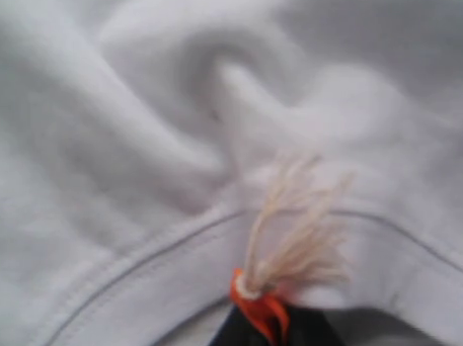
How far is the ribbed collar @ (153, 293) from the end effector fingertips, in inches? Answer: 1.2 inches
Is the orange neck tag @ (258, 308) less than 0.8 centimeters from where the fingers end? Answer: nope
